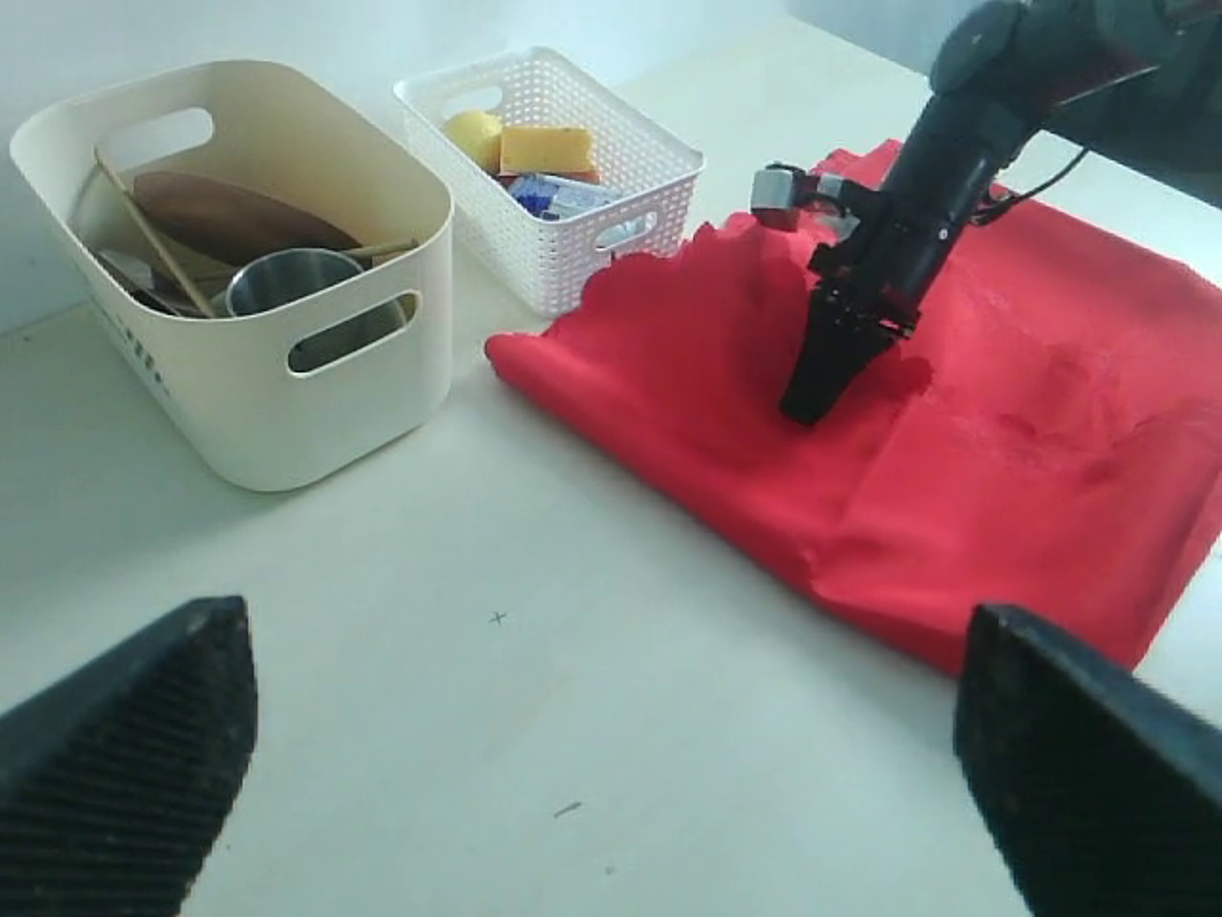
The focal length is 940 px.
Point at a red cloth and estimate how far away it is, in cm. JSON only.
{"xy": [1024, 457], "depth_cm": 58.6}
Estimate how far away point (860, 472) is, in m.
0.564
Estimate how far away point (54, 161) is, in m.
0.553
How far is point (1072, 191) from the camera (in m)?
0.819
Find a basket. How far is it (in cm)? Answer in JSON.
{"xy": [270, 425], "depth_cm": 49.5}
